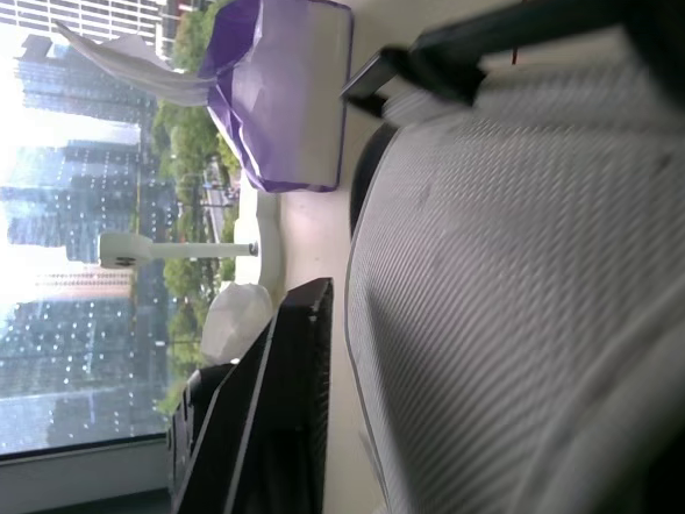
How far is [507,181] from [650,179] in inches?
0.76

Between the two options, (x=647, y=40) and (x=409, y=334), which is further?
(x=409, y=334)

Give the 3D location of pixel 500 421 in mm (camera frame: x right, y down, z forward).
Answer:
(25, 26, 70)

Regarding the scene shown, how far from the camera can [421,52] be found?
0.078 metres

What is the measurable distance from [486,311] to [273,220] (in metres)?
0.430

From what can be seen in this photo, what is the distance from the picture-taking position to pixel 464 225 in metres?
0.076

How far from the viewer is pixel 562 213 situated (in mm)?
67

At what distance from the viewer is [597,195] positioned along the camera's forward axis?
0.065 metres

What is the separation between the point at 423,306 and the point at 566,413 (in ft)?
0.090

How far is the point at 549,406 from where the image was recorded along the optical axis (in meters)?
0.064

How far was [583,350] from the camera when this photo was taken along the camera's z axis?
6.1cm

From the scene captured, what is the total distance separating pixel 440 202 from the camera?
0.085 m

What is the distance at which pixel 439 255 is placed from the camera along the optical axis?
3.13 inches

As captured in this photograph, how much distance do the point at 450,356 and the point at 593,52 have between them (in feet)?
0.171

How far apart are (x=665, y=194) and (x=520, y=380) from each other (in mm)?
33

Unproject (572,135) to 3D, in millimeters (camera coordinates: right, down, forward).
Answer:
(35, -19, 68)

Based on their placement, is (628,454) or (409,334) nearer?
(628,454)

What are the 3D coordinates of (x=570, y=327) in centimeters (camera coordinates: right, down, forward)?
(3.2, 1.0, 6.3)

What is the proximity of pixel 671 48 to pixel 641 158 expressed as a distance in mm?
14

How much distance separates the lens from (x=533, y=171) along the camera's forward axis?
70mm

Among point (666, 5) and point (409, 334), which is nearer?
point (666, 5)
